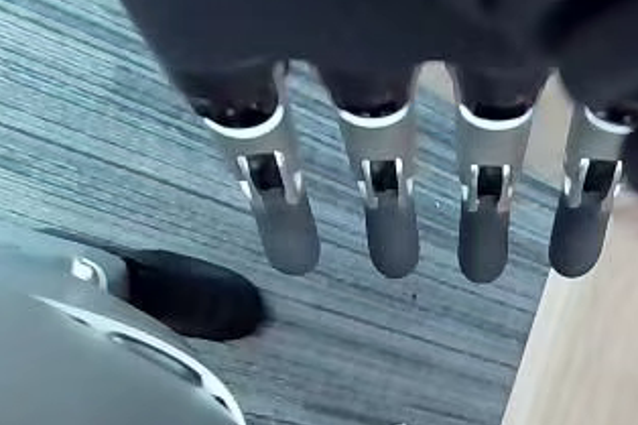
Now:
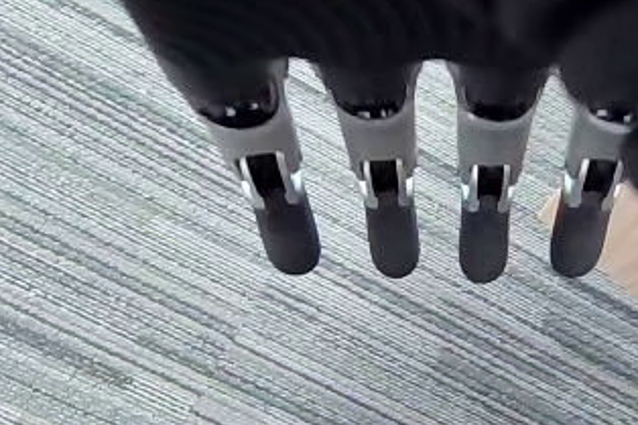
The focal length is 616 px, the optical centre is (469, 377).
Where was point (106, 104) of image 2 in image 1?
out of view
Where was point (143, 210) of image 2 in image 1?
out of view
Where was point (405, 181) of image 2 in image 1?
on the gripper
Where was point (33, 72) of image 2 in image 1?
out of view
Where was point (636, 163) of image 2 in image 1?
on the gripper
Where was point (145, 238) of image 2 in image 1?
out of view
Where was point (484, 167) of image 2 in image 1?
on the gripper
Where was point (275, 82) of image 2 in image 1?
on the gripper
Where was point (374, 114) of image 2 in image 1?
on the gripper
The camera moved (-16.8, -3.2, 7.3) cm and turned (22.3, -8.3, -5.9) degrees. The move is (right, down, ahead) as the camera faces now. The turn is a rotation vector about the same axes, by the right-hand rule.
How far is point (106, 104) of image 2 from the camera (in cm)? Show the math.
In image 1: out of view, so can't triangulate
Depth ≈ 50.3 cm
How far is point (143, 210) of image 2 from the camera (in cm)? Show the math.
In image 1: out of view, so can't triangulate
Depth ≈ 49.6 cm
